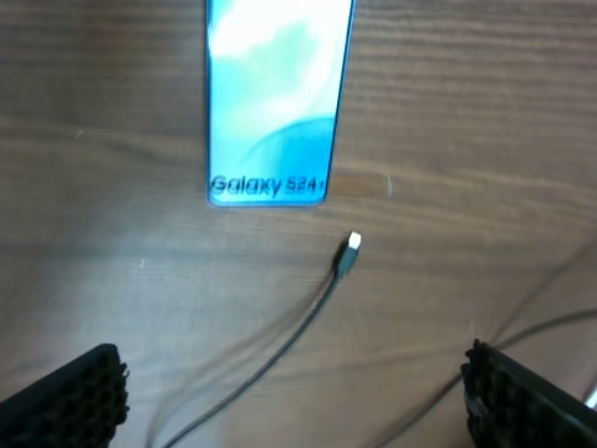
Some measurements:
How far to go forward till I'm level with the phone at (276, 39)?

15.9 centimetres.

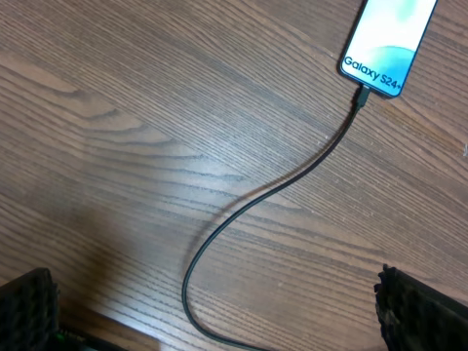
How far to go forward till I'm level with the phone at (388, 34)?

29.9 centimetres.

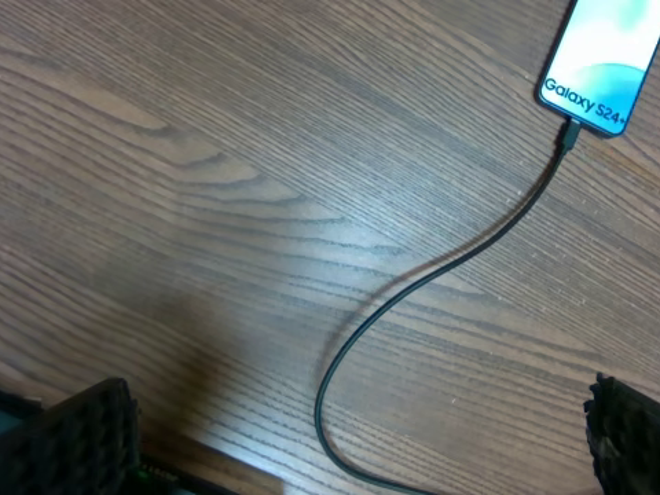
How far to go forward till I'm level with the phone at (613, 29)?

30.4 centimetres.

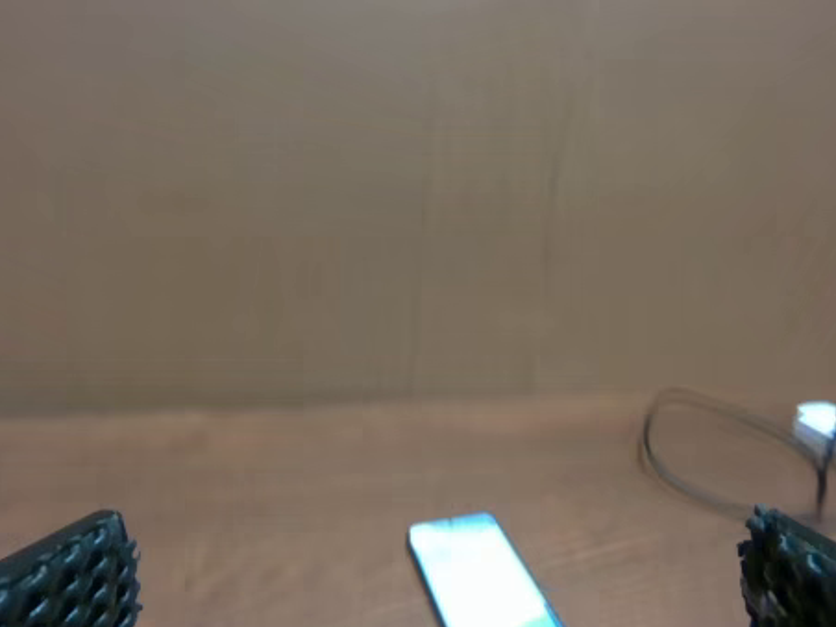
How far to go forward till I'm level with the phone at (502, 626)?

19.9 centimetres.

